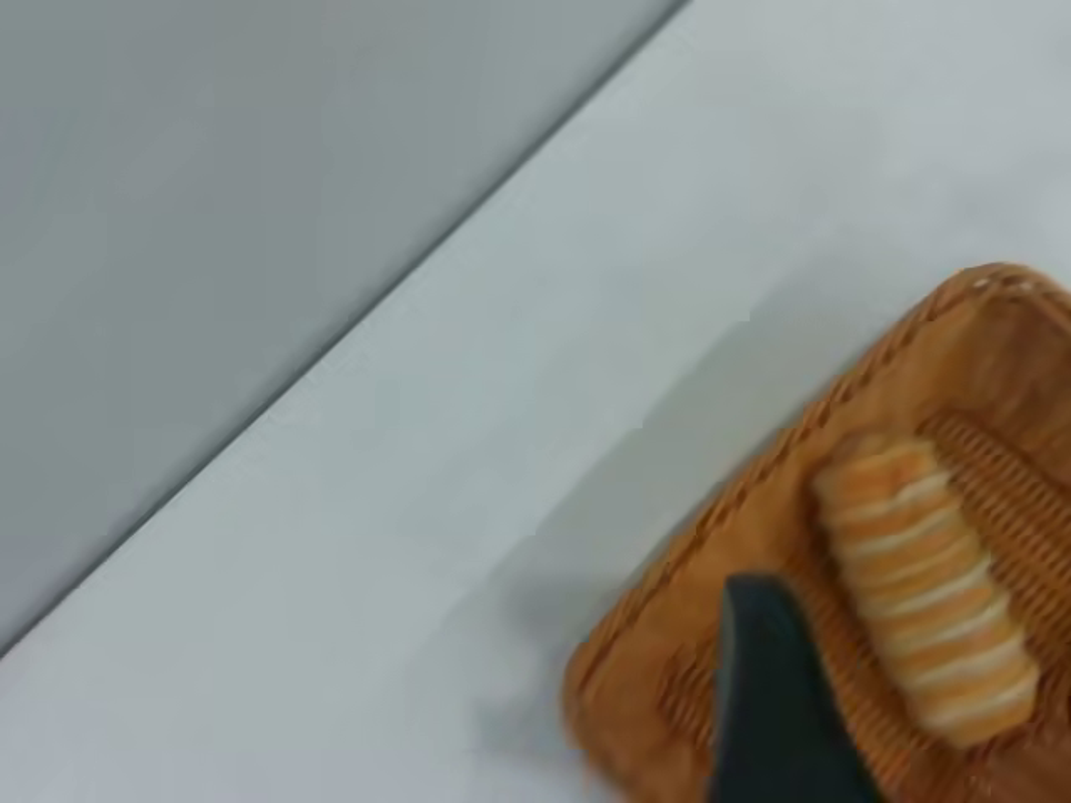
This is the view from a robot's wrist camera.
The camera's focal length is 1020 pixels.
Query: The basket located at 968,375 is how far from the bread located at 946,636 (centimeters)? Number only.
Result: 13.0
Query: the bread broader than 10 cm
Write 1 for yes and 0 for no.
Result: 0
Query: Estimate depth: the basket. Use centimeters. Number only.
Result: 50.3
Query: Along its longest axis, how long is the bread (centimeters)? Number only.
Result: 14.2
